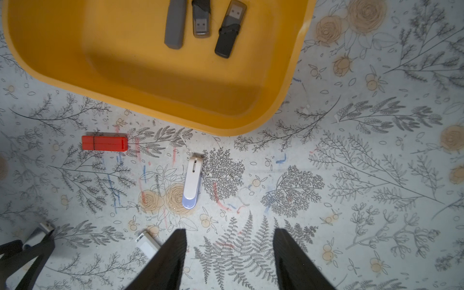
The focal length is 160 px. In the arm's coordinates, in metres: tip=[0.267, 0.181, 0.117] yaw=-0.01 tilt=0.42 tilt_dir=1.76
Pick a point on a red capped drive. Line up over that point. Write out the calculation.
Red capped drive: at (105, 143)
Spot straight below the gripper: (238, 183)
Offset right in the picture ≈ -0.164 m
Offset up in the picture ≈ 0.045 m
Picture right, in the arm's axes = (cos(yaw), sin(yaw)) = (cos(-0.01), sin(-0.01)) = (1.000, -0.010)
Picture up, in the arm's axes = (-sin(yaw), cos(yaw)) = (0.010, 1.000)
Move = offset right × picture right + offset up × picture up = -0.164 × (1.000, -0.010) + 0.045 × (0.010, 1.000) = (-0.164, 0.047) m
Target = tip + move = (0.267, 0.181) + (-0.164, 0.047) = (0.103, 0.228) m
Length of the move = √((-0.164)² + 0.047²) = 0.171 m
Already lined up (within 0.02 m)? 0.171 ≥ 0.02, so no
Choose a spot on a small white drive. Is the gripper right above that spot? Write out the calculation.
Small white drive: at (148, 245)
Spot straight below the gripper: (238, 183)
Offset right in the picture ≈ -0.114 m
Offset up in the picture ≈ -0.077 m
Picture right, in the arm's axes = (cos(yaw), sin(yaw)) = (cos(-0.01), sin(-0.01)) = (1.000, -0.010)
Picture up, in the arm's axes = (-sin(yaw), cos(yaw)) = (0.010, 1.000)
Move = offset right × picture right + offset up × picture up = -0.114 × (1.000, -0.010) + (-0.077) × (0.010, 1.000) = (-0.115, -0.076) m
Target = tip + move = (0.267, 0.181) + (-0.115, -0.076) = (0.152, 0.105) m
Length of the move = √((-0.115)² + (-0.076)²) = 0.138 m
Lined up (within 0.02 m)? 0.138 ≥ 0.02, so no
